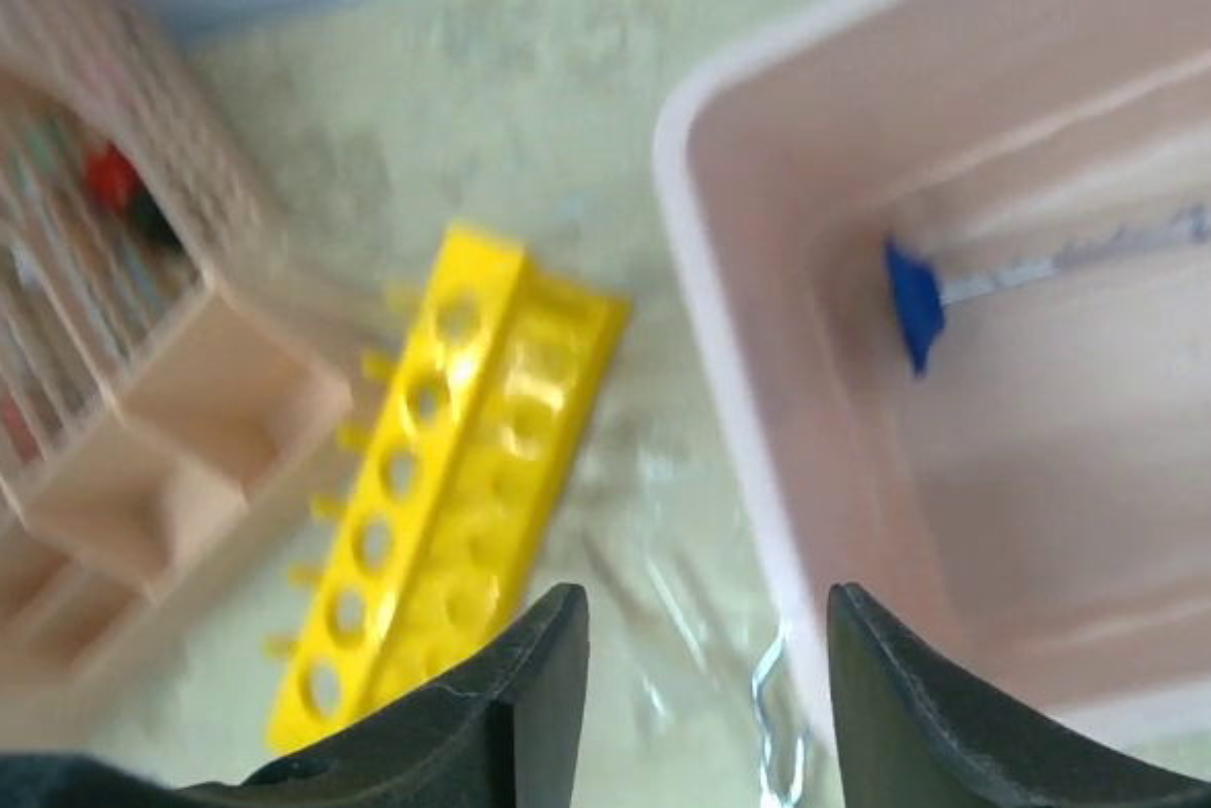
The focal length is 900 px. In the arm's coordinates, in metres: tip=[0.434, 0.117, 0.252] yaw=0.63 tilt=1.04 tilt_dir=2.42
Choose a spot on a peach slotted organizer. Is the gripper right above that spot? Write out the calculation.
Peach slotted organizer: pixel (151, 389)
Going straight down, the gripper lands at: (909, 600)
Error right in the image ≈ -0.345 m
Error up in the image ≈ 0.101 m
Image right, in the arm's axes = (cos(yaw), sin(yaw)) = (cos(0.63), sin(0.63)) = (0.808, 0.589)
Image up, in the arm's axes = (-sin(yaw), cos(yaw)) = (-0.589, 0.808)
Move = error right * image right + error up * image up = -0.345 * (0.808, 0.589) + 0.101 * (-0.589, 0.808) = (-0.338, -0.122) m
Target = tip + move = (0.434, 0.117) + (-0.338, -0.122) = (0.096, -0.005) m
Length of the move = sqrt((-0.338)^2 + (-0.122)^2) = 0.359 m
Lined up (within 0.02 m)? 0.359 >= 0.02, so no
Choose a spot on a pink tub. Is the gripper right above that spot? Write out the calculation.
Pink tub: pixel (1197, 504)
Going straight down, the gripper lands at: (909, 600)
Error right in the image ≈ 0.109 m
Error up in the image ≈ 0.034 m
Image right, in the arm's axes = (cos(yaw), sin(yaw)) = (cos(0.63), sin(0.63)) = (0.808, 0.589)
Image up, in the arm's axes = (-sin(yaw), cos(yaw)) = (-0.589, 0.808)
Move = error right * image right + error up * image up = 0.109 * (0.808, 0.589) + 0.034 * (-0.589, 0.808) = (0.068, 0.092) m
Target = tip + move = (0.434, 0.117) + (0.068, 0.092) = (0.502, 0.209) m
Length of the move = sqrt(0.068^2 + 0.092^2) = 0.114 m
Lined up (within 0.02 m)? 0.114 >= 0.02, so no
